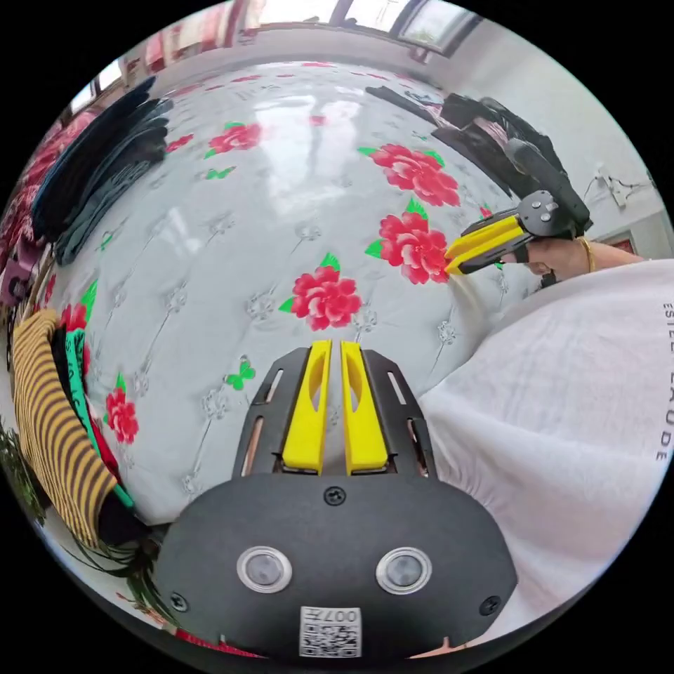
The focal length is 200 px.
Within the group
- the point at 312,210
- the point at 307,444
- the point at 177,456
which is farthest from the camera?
the point at 312,210

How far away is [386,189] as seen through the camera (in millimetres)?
262

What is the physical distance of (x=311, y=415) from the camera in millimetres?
76

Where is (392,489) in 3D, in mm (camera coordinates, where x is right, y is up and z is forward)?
(16, -43, 47)

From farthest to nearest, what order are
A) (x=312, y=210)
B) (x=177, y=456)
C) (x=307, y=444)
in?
(x=312, y=210) > (x=177, y=456) > (x=307, y=444)

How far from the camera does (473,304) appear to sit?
25.9cm

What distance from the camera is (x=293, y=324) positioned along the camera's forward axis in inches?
8.42

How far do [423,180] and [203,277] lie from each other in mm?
412

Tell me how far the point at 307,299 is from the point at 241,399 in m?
0.132

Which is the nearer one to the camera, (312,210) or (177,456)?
(177,456)

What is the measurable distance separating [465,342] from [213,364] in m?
0.322

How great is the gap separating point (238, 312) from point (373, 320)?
15.5 centimetres

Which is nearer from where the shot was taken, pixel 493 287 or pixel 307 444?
pixel 307 444

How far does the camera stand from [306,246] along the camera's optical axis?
0.228 meters

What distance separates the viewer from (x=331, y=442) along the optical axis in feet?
0.656

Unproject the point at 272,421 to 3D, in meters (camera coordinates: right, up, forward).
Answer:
(-0.026, -0.031, 0.071)

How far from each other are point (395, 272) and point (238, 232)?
0.212 meters

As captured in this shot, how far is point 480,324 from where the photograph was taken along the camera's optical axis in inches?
10.09

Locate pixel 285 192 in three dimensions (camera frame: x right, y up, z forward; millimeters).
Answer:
(-77, 215, 231)

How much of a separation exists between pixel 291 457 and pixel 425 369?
208 mm

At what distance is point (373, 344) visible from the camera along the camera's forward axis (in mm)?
223

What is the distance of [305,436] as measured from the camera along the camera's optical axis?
6.8 cm

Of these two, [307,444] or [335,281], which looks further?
[335,281]
